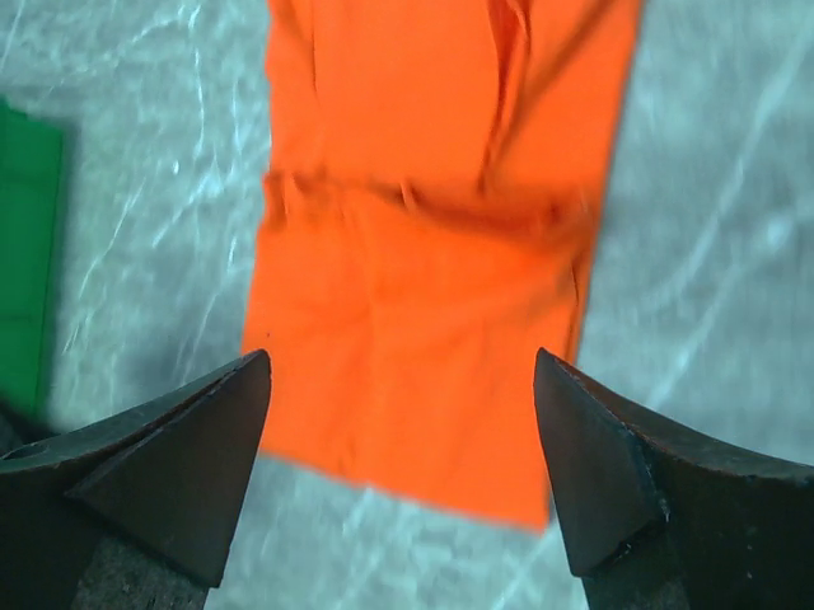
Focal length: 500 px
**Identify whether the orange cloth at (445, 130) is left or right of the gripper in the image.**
right

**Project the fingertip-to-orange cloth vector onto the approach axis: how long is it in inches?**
7.4

